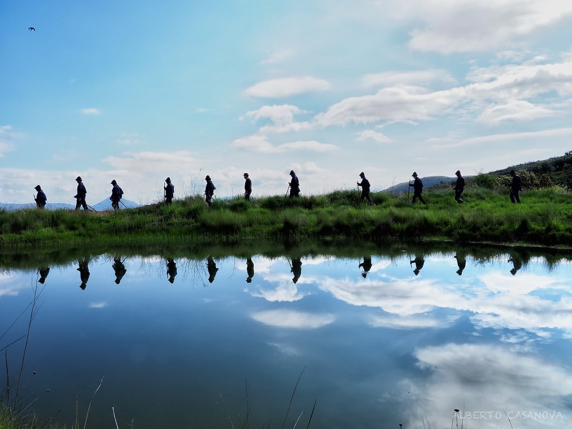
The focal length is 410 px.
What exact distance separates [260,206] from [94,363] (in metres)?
17.3

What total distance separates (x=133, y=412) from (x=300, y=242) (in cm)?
1269

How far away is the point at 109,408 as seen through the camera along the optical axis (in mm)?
4438

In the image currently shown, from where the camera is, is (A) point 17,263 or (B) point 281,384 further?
(A) point 17,263

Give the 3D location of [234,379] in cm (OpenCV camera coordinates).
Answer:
(-63, 201, 505)

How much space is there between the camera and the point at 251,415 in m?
4.25

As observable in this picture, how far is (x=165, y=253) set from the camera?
15047 mm

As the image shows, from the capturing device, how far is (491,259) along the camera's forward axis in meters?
12.2

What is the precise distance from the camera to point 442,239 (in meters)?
15.8

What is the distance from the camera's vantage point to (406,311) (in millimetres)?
7535

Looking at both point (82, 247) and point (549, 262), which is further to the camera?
point (82, 247)

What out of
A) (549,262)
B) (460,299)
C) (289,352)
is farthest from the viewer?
(549,262)

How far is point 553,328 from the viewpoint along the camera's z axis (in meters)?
6.44

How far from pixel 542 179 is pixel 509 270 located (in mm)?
25216

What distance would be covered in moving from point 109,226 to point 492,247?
1629cm

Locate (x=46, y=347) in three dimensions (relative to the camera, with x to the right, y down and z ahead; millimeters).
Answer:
(-3618, 2014, 6234)

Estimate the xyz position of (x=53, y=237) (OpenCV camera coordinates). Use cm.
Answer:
(-1003, 100, 1778)

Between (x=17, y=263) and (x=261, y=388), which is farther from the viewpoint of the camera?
(x=17, y=263)

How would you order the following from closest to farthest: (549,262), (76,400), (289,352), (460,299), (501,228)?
(76,400) → (289,352) → (460,299) → (549,262) → (501,228)

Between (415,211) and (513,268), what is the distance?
25.4 feet

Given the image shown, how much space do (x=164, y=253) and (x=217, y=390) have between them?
11060 mm

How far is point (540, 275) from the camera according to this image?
10.0m

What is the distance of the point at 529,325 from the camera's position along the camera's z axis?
664 centimetres
